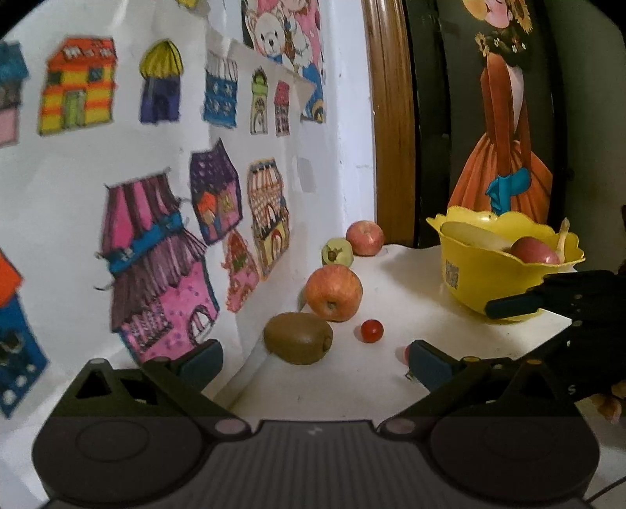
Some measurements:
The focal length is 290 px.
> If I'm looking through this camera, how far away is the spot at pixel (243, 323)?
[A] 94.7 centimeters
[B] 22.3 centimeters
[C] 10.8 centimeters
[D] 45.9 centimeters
[B]
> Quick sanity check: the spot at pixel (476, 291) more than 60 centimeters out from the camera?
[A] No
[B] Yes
[A]
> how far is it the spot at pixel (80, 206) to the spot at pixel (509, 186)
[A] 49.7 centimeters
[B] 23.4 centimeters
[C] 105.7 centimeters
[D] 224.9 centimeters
[C]
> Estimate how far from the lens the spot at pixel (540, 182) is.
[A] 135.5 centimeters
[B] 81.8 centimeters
[B]
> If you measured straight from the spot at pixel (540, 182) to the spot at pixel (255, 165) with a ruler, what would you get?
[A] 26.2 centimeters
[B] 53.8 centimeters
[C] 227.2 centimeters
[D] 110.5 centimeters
[D]
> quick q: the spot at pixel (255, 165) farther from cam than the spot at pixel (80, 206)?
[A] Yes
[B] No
[A]
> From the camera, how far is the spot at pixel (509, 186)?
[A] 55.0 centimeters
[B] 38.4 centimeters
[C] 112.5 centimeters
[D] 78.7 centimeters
[D]
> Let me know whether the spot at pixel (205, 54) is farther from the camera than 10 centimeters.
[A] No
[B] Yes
[B]
